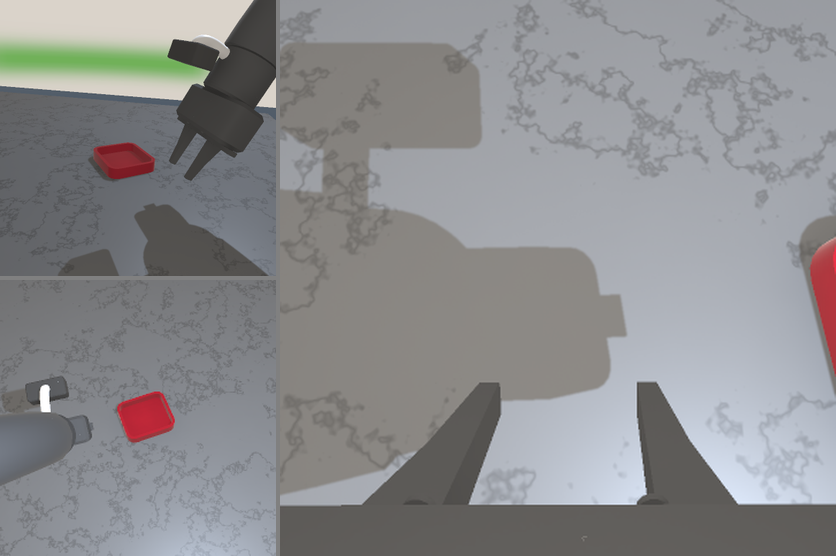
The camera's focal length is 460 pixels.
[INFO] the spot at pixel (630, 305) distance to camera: 20 centimeters
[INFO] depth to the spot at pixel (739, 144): 22 centimeters
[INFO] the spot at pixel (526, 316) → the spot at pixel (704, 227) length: 9 centimeters
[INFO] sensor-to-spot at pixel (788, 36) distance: 23 centimeters
